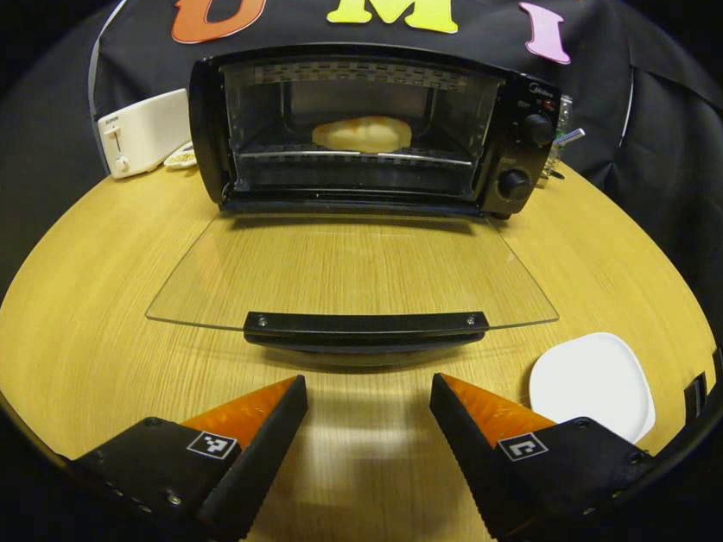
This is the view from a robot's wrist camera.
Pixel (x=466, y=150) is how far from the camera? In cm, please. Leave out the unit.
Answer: 22.4
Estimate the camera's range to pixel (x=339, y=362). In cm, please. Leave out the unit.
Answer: 15.2
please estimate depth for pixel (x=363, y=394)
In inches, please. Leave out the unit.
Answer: 5.6
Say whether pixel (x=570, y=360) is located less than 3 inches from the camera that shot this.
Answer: No
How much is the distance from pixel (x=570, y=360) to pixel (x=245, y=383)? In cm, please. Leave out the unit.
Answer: 21.3
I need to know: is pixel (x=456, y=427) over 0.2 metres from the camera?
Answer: No
